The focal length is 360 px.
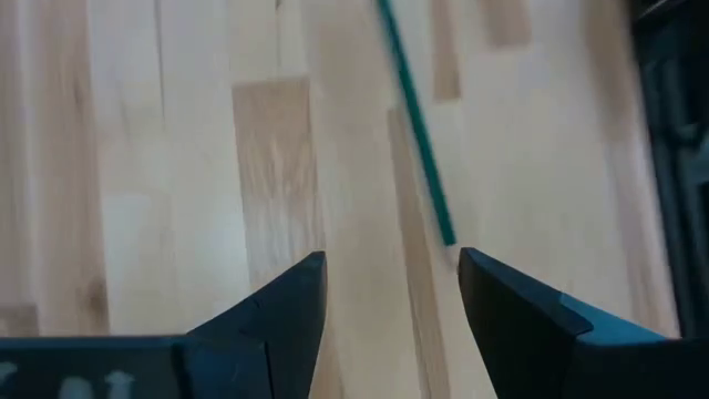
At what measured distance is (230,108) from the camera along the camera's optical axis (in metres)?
0.215

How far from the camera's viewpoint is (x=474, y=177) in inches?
8.08

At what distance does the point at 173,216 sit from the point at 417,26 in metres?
0.184

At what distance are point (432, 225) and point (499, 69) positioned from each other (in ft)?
0.326

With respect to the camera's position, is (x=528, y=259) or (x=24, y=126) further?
(x=24, y=126)

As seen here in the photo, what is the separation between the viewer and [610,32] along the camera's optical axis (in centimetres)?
20.6

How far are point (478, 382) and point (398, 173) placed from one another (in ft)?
0.410

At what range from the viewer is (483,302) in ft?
0.293

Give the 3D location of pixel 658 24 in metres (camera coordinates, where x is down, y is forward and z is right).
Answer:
(-0.100, 0.199, 0.168)

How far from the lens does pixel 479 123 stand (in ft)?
0.679

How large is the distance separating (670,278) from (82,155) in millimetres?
351

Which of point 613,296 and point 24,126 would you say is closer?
point 613,296

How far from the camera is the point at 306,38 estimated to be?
0.705 ft

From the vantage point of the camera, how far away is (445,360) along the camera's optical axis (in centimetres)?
19.9

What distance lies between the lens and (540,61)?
20.7 centimetres

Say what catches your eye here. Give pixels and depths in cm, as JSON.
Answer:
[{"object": "pencil", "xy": [449, 235], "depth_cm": 20.2}]

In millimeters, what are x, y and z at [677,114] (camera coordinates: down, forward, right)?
(-51, 200, 180)
